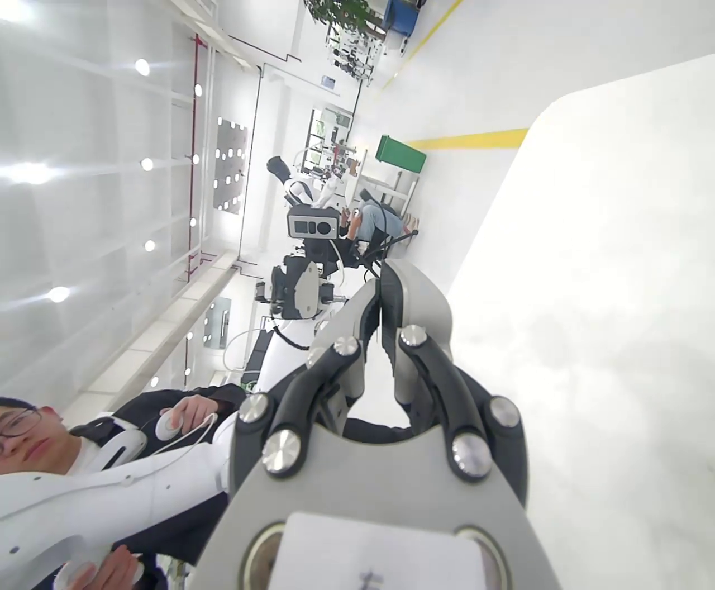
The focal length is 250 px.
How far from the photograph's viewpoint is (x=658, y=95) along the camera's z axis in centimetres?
24.7

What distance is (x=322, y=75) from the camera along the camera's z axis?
570.9 centimetres

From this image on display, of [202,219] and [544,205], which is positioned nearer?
[544,205]

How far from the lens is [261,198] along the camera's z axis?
6802 millimetres

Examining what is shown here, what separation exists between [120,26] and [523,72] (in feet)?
20.209

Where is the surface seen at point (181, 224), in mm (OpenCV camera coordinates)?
(-4928, -1275, 6211)

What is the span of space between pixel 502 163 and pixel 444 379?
169.5 cm

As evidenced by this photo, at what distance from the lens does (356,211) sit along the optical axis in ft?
7.144

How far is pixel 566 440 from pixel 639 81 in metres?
0.384

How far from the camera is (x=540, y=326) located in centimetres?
30.0

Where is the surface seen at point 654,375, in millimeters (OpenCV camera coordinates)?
(224, 81, 202)

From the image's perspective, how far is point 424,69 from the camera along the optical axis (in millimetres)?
3206

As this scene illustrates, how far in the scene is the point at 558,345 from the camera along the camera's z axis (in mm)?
276

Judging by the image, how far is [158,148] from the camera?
200.51 inches

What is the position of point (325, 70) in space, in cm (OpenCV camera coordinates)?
(-121.9, -467.3, 566.0)

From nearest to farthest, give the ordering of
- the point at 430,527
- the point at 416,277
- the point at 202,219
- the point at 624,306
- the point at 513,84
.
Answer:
the point at 430,527 < the point at 416,277 < the point at 624,306 < the point at 513,84 < the point at 202,219

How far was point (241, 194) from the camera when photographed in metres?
6.775

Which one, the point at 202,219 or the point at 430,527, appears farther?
the point at 202,219

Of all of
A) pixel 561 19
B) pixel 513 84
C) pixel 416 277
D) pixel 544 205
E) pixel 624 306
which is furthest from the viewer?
pixel 513 84

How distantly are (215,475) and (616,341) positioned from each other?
0.606 metres

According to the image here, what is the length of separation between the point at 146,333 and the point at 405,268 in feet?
24.895

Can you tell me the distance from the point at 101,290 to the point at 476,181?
6.470 m

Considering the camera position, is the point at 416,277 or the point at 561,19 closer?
the point at 416,277
